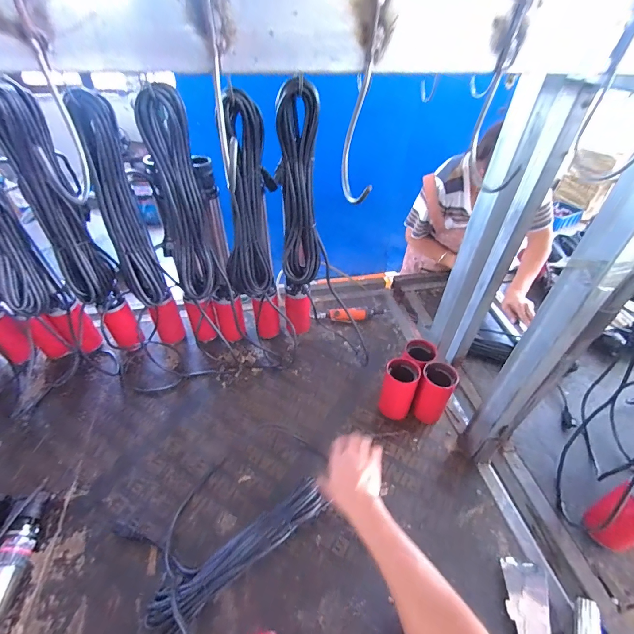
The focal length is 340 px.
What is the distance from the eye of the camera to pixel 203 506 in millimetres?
697

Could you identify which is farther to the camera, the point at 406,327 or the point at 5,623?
the point at 406,327

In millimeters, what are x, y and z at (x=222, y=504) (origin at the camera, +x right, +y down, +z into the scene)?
(-198, 391, 703)

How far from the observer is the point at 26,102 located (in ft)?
1.54

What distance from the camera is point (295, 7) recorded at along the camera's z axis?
20.7cm

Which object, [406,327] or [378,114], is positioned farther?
[378,114]

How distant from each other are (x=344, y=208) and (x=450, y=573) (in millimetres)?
1928

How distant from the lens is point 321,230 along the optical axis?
2279 mm

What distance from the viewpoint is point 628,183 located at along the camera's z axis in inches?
15.46

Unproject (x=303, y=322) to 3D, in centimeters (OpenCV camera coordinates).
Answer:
(-4.2, 1.9, 105.1)

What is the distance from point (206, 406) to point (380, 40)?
84.3cm

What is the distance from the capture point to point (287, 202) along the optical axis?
610mm

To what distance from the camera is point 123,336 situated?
1.02m

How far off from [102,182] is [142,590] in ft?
2.28

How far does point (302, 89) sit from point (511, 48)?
326 mm

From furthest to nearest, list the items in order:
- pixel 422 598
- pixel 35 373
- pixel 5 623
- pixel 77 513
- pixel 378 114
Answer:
pixel 378 114, pixel 35 373, pixel 77 513, pixel 5 623, pixel 422 598

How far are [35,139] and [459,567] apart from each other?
1006 millimetres

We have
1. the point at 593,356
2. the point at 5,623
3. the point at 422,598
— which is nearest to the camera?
the point at 422,598

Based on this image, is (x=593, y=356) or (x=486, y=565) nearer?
(x=486, y=565)

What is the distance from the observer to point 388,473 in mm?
763

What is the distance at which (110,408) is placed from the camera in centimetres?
85.8

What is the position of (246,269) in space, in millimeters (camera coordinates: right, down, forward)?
(-136, -92, 655)

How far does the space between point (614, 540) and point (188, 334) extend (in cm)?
111.4
